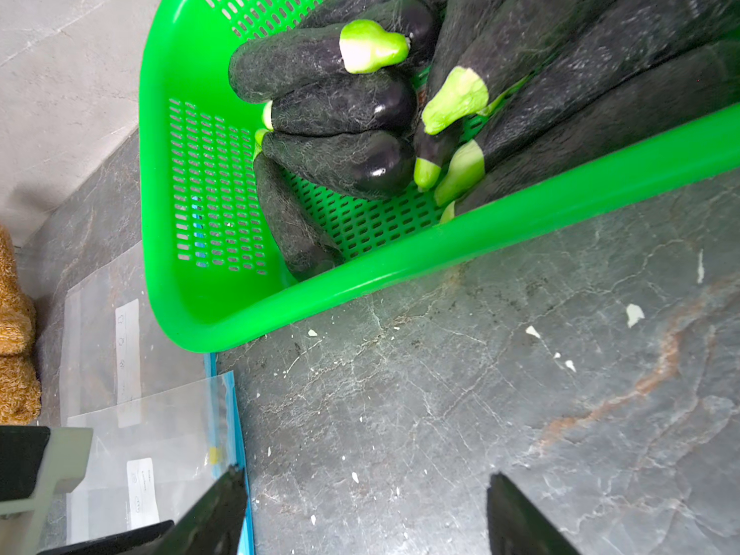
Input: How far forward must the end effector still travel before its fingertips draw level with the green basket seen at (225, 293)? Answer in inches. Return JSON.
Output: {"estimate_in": 6}
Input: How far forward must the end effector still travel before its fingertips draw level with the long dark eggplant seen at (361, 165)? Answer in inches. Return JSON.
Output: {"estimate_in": 6}
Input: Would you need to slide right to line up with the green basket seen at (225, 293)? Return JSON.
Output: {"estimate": false}
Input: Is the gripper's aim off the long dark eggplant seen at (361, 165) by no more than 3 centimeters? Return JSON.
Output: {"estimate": false}
